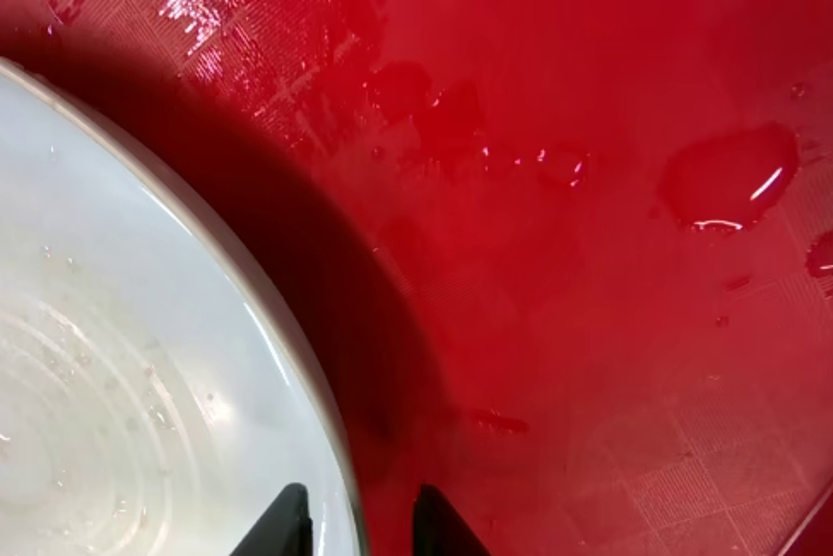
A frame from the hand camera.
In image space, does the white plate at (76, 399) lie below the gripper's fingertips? no
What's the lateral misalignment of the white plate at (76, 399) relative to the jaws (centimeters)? left by 6.0 centimeters
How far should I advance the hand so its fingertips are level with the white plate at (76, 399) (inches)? 1.0 inches
